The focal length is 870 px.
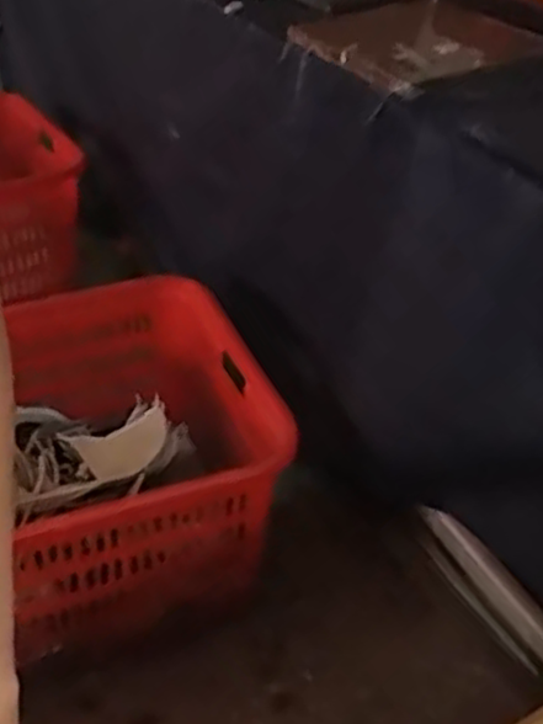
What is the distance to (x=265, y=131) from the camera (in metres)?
1.486

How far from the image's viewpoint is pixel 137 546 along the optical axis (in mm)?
1115

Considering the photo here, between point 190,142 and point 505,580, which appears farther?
point 190,142

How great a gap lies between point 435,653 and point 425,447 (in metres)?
0.327

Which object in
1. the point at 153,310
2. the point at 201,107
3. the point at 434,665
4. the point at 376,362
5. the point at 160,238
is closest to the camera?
the point at 376,362

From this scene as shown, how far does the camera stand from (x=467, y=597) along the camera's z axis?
127.3cm

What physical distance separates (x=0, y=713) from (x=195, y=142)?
1.465 meters

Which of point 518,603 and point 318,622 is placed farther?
point 318,622

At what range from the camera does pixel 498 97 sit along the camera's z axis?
0.985 m

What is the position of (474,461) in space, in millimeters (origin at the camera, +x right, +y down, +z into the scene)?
(247, 120, 1058)

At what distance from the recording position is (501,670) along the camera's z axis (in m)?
1.176

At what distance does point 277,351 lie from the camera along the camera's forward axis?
1569 mm

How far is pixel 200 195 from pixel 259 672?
900 mm

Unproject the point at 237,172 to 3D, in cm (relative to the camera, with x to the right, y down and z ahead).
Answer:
(-6.3, -34.3, 158.1)

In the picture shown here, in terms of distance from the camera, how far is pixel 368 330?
109.6cm

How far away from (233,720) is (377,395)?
0.498m

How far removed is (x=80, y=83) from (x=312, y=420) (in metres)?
0.941

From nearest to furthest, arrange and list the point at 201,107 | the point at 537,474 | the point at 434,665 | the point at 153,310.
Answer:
the point at 537,474, the point at 434,665, the point at 153,310, the point at 201,107

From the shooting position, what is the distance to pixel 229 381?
4.369 ft

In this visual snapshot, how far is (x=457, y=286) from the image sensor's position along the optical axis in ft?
3.140

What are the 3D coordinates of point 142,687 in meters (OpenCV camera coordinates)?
(-0.184, 0.464, 1.239)

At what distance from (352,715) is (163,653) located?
0.937 ft

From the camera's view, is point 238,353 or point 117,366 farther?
point 117,366
